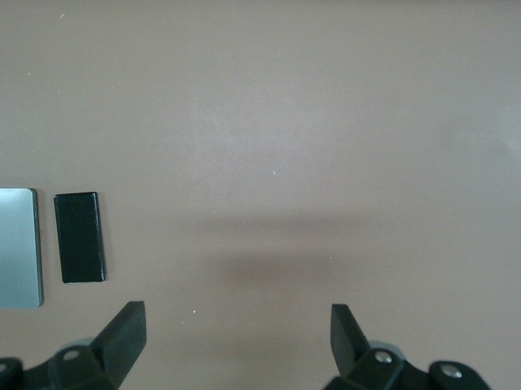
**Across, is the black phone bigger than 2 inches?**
Yep.

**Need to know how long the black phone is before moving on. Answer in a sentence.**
In real life, the black phone is about 6.2 inches long.

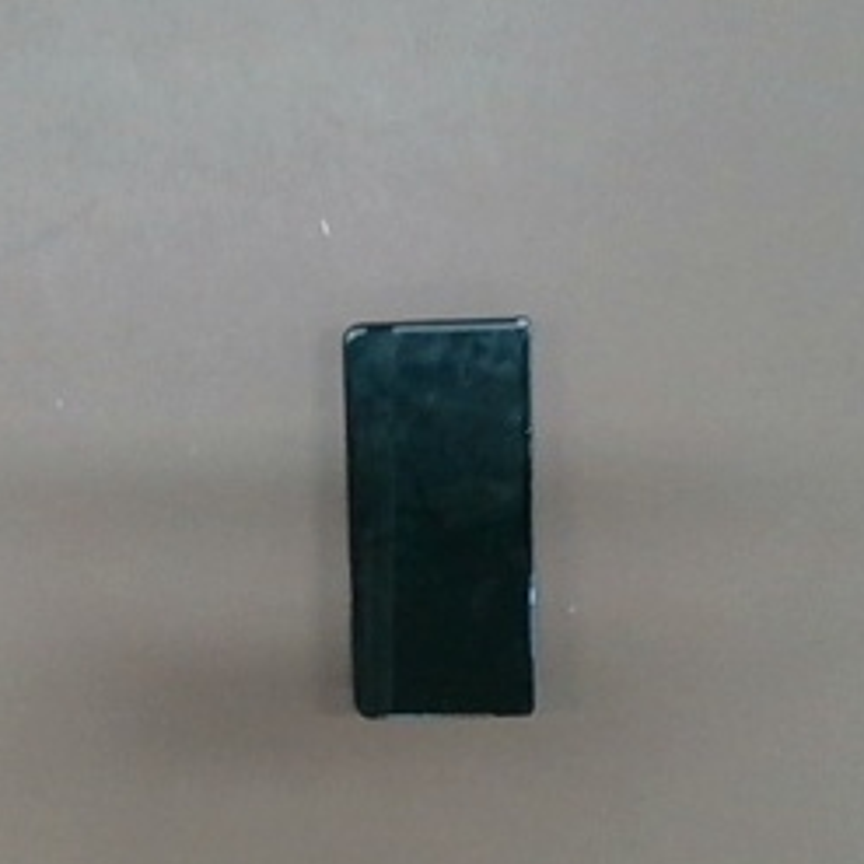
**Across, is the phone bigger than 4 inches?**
Nope.

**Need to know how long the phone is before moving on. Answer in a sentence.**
In real life, the phone is about 6.1 inches long.

